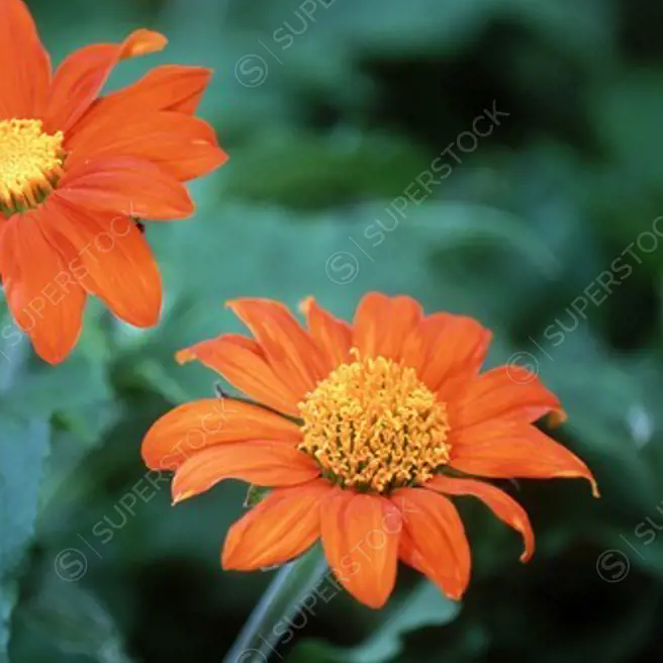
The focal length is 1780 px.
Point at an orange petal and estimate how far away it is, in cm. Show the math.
Location: (149, 140)
Edges: (68, 136), (223, 151)
Apparent span = √((223 - 68)² + (151 - 136)²) = 156 px
Real span ≈ 2.7 cm
Depth = focal length × real span / apparent span = 1780 × 2.7 / 156 = 30.8 cm
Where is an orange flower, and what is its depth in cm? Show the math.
Location: (360, 440)
Edges: (152, 428), (586, 467)
Apparent span = √((586 - 152)² + (467 - 428)²) = 436 px
Real span ≈ 7.1 cm
Depth = focal length × real span / apparent span = 1780 × 7.1 / 436 = 29.0 cm
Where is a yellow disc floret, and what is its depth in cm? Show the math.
Location: (375, 427)
Edges: (300, 404), (449, 447)
Apparent span = √((449 - 300)² + (447 - 404)²) = 155 px
Real span ≈ 2.5 cm
Depth = focal length × real span / apparent span = 1780 × 2.5 / 155 = 28.7 cm
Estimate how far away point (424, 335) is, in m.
0.31
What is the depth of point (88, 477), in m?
0.37
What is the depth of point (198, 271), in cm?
39.3
